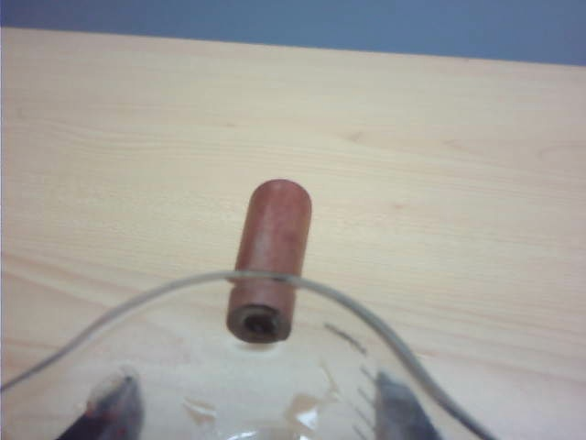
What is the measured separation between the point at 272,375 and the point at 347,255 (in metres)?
0.07

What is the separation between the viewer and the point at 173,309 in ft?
0.59

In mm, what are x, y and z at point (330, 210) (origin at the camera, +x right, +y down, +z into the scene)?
(18, -5, 231)

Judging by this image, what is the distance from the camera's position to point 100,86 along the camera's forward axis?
1.187ft

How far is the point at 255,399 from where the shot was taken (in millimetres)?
153

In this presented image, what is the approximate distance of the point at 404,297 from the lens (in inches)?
7.21

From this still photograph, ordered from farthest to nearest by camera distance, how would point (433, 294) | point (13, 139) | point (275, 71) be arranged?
point (275, 71), point (13, 139), point (433, 294)

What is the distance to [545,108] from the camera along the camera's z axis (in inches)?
13.66

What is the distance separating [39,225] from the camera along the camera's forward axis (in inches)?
8.54

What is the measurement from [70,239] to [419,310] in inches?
6.70

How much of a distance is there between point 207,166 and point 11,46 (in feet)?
1.12

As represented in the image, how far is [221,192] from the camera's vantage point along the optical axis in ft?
0.80

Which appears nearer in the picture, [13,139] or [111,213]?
[111,213]

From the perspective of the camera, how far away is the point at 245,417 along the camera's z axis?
148mm

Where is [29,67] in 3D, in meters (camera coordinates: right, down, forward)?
(-0.255, -0.144, 0.396)

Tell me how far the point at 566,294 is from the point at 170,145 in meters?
0.24

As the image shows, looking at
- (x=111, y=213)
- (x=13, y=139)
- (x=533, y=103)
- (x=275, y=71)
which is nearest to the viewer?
(x=111, y=213)

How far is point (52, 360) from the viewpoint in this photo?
0.16 m

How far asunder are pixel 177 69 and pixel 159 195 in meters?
0.21

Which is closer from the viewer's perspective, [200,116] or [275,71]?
[200,116]

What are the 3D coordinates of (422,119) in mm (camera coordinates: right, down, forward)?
(97, -77, 326)

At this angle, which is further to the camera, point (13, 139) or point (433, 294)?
point (13, 139)

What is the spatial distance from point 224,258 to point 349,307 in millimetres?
64
